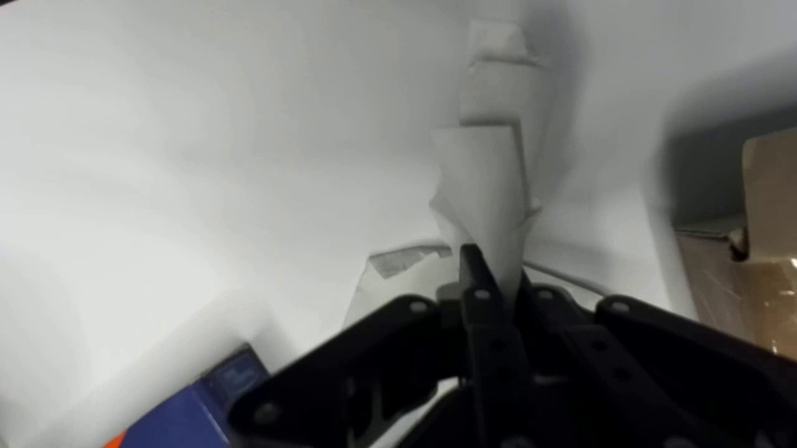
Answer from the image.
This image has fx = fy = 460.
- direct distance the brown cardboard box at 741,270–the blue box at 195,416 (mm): 204
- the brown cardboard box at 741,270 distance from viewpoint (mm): 146
